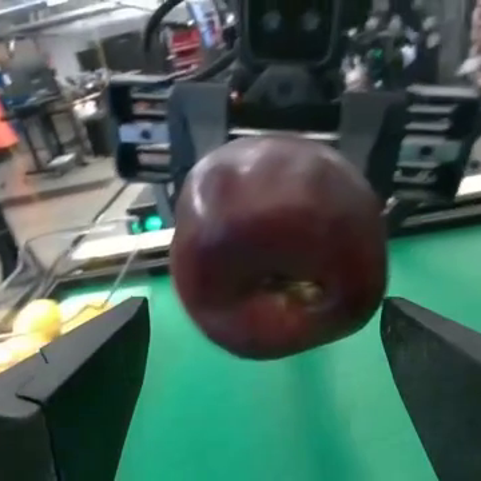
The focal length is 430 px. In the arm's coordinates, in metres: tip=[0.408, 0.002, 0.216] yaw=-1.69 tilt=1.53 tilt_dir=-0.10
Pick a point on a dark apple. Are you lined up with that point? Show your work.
Dark apple: at (277, 251)
Spot straight below the gripper: (271, 319)
Offset right in the image ≈ 0.005 m
Offset up in the image ≈ -0.002 m
Image right, in the arm's axes = (cos(yaw), sin(yaw)) = (cos(-1.69), sin(-1.69)) = (-0.119, -0.993)
Image up, in the arm's axes = (-sin(yaw), cos(yaw)) = (0.993, -0.119)
Move = offset right × image right + offset up × image up = 0.005 × (-0.119, -0.993) + (-0.002) × (0.993, -0.119) = (-0.003, -0.005) m
Target = tip + move = (0.408, 0.002) + (-0.003, -0.005) = (0.405, -0.003) m
Distance to move = √((-0.003)² + (-0.005)²) = 0.006 m
Lined up (within 0.02 m)? 0.006 < 0.02, so yes
